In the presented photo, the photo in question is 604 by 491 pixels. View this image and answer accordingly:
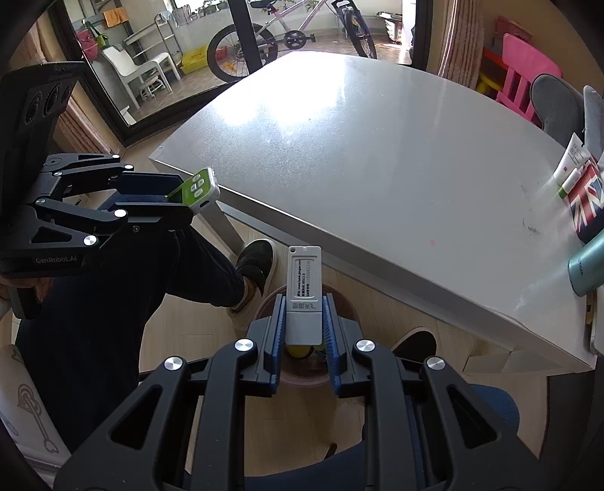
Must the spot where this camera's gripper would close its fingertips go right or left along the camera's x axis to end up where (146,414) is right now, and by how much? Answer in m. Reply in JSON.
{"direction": "left", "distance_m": 0.049}

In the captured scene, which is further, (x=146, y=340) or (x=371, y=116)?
(x=146, y=340)

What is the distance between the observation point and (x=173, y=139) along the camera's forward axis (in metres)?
0.372

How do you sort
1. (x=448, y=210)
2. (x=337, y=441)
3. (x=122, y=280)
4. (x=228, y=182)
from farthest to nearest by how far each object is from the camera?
(x=337, y=441), (x=228, y=182), (x=448, y=210), (x=122, y=280)

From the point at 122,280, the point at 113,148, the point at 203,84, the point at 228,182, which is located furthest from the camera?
the point at 203,84

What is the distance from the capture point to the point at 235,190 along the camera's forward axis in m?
0.278

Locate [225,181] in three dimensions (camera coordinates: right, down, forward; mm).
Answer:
(-102, -83, 288)

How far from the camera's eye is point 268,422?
0.503m

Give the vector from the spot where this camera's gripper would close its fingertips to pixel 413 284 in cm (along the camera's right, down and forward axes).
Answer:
(11.2, 0.3, 8.4)

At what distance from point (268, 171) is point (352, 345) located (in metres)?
0.249

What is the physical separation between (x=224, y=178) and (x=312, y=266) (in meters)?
0.219

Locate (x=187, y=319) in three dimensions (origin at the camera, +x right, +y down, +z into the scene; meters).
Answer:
(-0.379, 0.248, 0.675)

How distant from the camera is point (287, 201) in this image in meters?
0.258

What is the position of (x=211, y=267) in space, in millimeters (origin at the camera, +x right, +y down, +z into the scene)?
(-164, 42, 397)

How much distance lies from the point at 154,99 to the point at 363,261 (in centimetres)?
268.3

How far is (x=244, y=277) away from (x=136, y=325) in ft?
1.282

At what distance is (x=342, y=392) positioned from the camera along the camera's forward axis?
0.066 m

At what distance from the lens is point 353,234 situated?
228 mm

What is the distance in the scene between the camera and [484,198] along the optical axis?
22.5 cm

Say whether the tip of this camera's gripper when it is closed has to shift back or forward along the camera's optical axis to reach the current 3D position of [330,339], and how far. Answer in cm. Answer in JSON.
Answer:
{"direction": "back", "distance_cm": 4.3}

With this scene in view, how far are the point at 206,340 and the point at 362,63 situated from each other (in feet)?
2.952

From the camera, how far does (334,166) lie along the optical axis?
0.273 meters

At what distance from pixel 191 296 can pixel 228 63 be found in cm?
165.2

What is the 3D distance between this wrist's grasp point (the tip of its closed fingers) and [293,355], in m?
0.502

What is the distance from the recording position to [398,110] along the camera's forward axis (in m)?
0.321

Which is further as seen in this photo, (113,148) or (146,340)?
(113,148)

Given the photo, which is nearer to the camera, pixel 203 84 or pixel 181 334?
pixel 181 334
